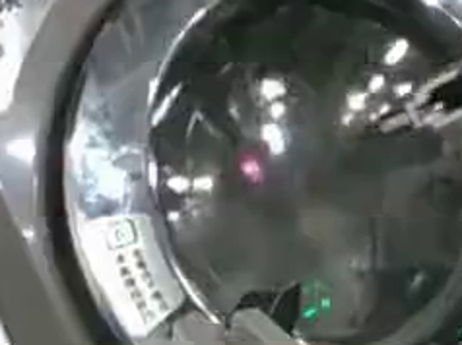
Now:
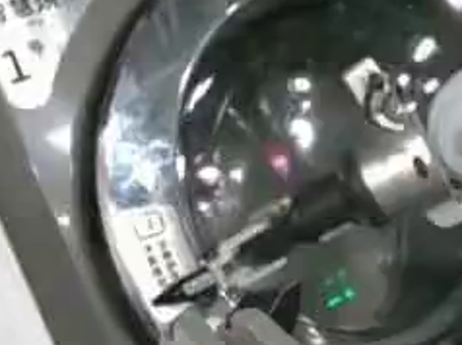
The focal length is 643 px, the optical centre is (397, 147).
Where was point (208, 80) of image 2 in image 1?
[179, 84]
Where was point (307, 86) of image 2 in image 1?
[280, 90]
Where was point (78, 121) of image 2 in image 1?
[42, 127]
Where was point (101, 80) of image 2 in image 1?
[67, 85]
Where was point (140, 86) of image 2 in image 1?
[108, 91]
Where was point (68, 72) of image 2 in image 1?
[31, 76]
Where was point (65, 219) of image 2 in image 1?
[29, 232]
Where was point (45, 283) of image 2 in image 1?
[8, 298]
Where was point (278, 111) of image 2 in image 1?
[249, 116]
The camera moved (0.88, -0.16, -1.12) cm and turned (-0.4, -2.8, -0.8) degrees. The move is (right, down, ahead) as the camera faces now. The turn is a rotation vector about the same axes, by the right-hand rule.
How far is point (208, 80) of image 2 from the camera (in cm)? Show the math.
Match in image 1: (179, 84)
Lens distortion: small
With the camera's turn undone = (179, 84) rotated by (0.4, 2.8, 0.8) degrees = (214, 78)
Shift in x = 214 - 208 = 6 px, too small to triangulate
Depth by eye ≈ 65.0 cm
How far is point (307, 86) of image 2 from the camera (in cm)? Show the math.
Match in image 1: (280, 90)
Lens distortion: small
With the camera's turn undone = (280, 90) rotated by (0.4, 2.8, 0.8) degrees = (313, 85)
Shift in x = 313 - 307 = 6 px, too small to triangulate
Depth by eye ≈ 71.5 cm
